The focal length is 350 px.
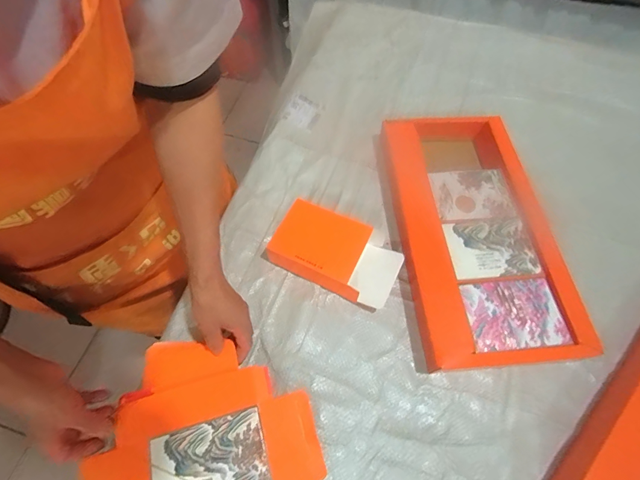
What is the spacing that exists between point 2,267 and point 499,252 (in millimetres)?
611

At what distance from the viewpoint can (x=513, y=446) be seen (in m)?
0.441

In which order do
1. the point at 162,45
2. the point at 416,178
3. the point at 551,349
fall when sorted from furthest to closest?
the point at 416,178
the point at 551,349
the point at 162,45

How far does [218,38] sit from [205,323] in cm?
29.2

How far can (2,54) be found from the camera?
6.83 inches

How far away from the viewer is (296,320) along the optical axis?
514 mm

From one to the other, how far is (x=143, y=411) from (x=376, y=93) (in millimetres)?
691

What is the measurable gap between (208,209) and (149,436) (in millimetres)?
275

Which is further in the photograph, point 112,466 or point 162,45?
point 112,466

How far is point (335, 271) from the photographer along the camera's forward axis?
49.4 cm

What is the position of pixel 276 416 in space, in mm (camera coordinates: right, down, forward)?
(-52, 211, 421)

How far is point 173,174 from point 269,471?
1.118 ft

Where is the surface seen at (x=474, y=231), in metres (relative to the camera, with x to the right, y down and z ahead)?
(0.234, -0.012, 0.533)

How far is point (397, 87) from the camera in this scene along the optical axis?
0.747m

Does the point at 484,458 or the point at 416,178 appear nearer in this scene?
the point at 484,458

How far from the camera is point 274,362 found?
1.579 feet

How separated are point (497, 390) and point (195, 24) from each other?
1.755ft

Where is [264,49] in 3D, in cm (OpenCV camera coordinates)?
(-24.1, -82.6, 152.4)

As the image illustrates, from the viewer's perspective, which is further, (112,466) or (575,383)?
(575,383)

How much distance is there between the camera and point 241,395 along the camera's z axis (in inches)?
16.91

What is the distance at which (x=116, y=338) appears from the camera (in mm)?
1203

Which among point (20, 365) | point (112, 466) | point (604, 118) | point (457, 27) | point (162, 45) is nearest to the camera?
point (162, 45)

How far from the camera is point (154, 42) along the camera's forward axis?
0.776 ft
